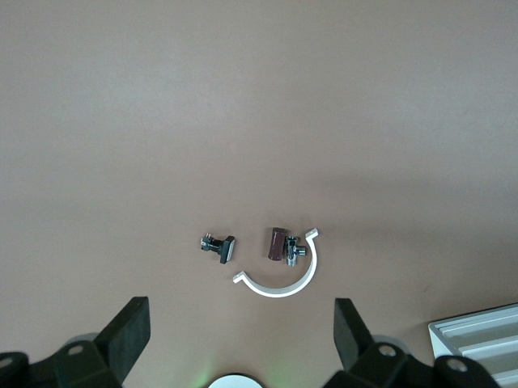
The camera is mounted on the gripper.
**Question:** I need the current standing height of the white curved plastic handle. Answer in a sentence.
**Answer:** It's 22 millimeters tall.

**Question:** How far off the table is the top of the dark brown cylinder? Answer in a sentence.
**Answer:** It reaches 26 millimeters.

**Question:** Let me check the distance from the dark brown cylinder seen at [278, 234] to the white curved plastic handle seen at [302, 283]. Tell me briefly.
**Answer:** Close to 118 millimeters.

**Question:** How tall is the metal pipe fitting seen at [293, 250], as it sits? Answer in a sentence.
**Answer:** It stands 19 millimeters high.

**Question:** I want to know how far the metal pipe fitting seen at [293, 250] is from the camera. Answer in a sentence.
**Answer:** The camera is 626 millimeters from the metal pipe fitting seen at [293, 250].

